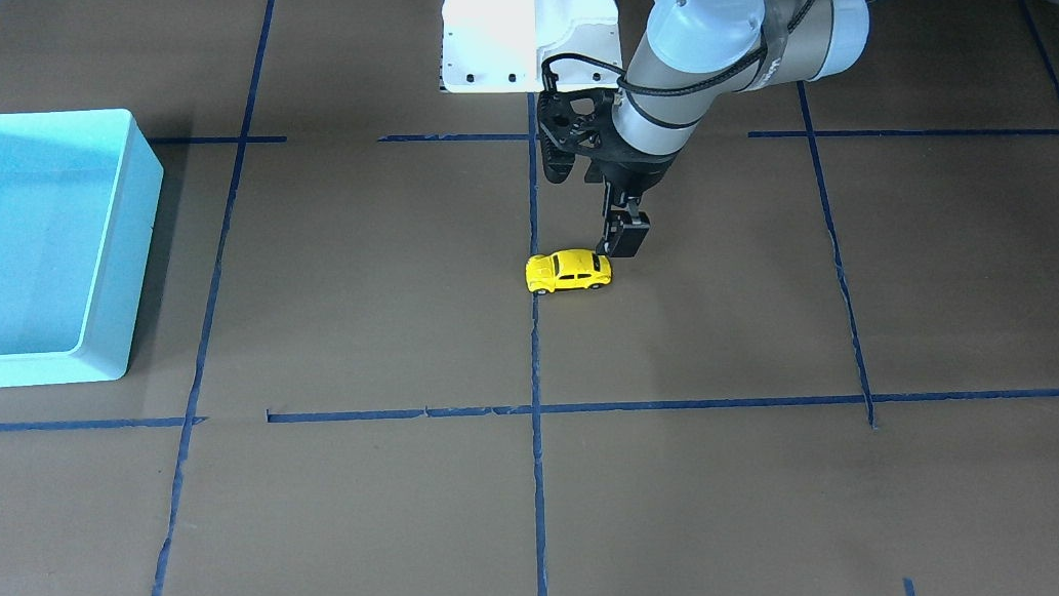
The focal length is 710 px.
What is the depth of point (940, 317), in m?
0.910
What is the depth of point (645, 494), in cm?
79.7
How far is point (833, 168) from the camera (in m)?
1.001
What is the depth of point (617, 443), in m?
0.818
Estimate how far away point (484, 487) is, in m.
0.791
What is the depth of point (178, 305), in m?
0.869
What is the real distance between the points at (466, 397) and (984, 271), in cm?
69.2
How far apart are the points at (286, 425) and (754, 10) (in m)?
0.653
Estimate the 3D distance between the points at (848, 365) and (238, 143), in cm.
86.0
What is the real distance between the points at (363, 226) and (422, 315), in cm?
15.4
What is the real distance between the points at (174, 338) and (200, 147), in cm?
28.6
